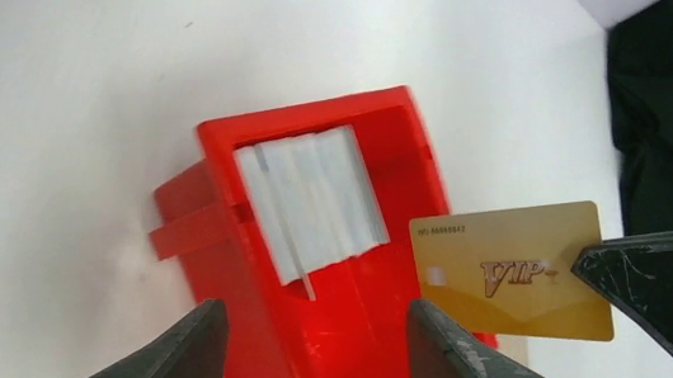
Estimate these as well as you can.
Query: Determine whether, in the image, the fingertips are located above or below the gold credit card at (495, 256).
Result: below
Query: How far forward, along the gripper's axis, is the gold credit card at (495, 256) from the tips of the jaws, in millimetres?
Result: around 62mm
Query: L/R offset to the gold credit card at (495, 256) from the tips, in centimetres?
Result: right by 7.6cm
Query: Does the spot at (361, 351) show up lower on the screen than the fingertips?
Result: yes
